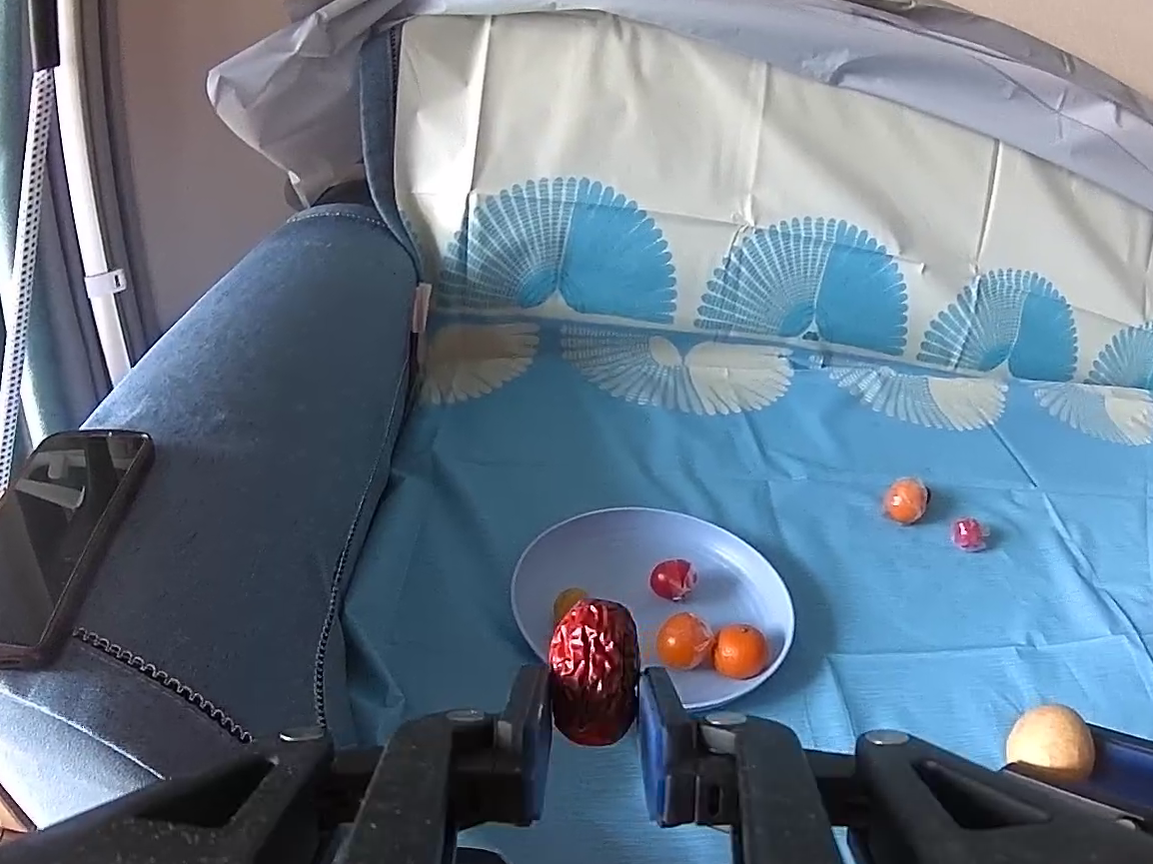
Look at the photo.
If the rule is 'grab the red fruit at (669, 578) unless it is farther from the camera than the wrinkled dark red date at (592, 655)', should the red fruit at (669, 578) be grabbed? Answer: no
In a left-to-right scan of the image, is the blue fan-patterned cloth at (1103, 492) met before or after the midpoint? Answer: after
A guess about which side of the black phone at (9, 601) the red fruit at (669, 578) is on turned out incorrect. Which side was guessed, right or left? Answer: left
If the photo is rotated 180 degrees, on which side of the black phone at (9, 601) does the wrinkled dark red date at (592, 655) appear, left or right? Answer: left
If the blue fan-patterned cloth at (1103, 492) were pushed a little toward the left edge of the frame, would it get farther from the centre? Answer: no
